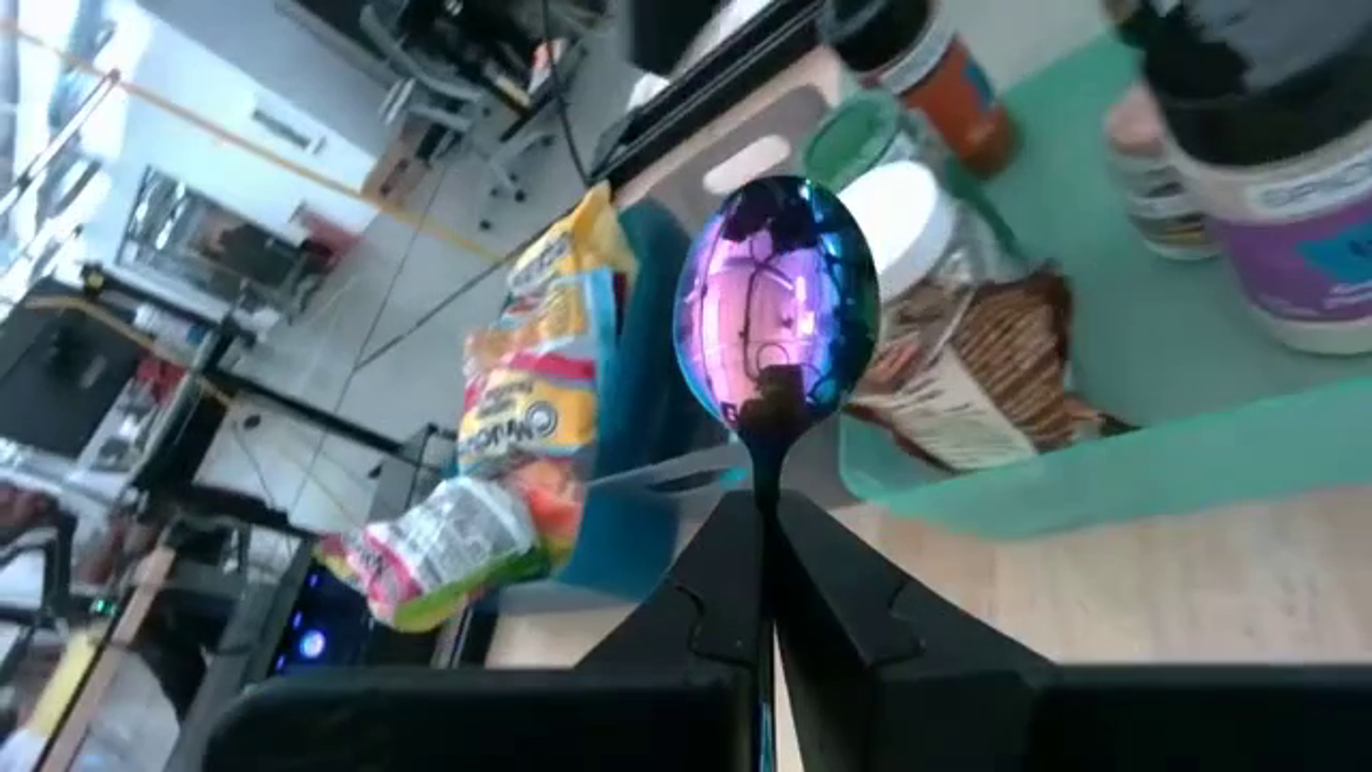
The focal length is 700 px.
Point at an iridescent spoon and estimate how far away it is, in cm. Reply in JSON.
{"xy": [779, 301], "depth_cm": 9.9}
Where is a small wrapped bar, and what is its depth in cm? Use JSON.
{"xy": [976, 378], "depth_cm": 17.7}
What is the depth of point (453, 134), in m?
3.908
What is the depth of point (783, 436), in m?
0.101
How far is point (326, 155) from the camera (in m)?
4.890
